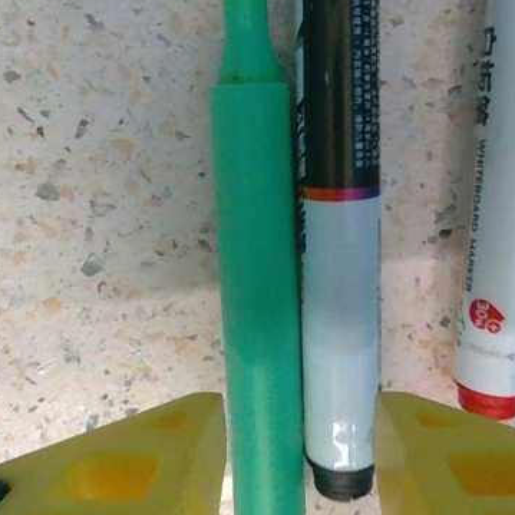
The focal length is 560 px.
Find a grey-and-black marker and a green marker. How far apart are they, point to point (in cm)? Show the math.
Grey-and-black marker: pixel (340, 293), depth ≈ 10.5 cm
Green marker: pixel (260, 293), depth ≈ 10.4 cm
Gap across the image ≈ 1.5 cm
Depth gap = 10.5 − 10.4 = 0.1 cm
Straight-line distance = √(gap across the image² + depth gap²) = √(1.5² + 0.1²) = 1.5 cm
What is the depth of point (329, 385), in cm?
11.0
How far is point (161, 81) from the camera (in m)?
0.11
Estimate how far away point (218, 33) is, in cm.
10.8
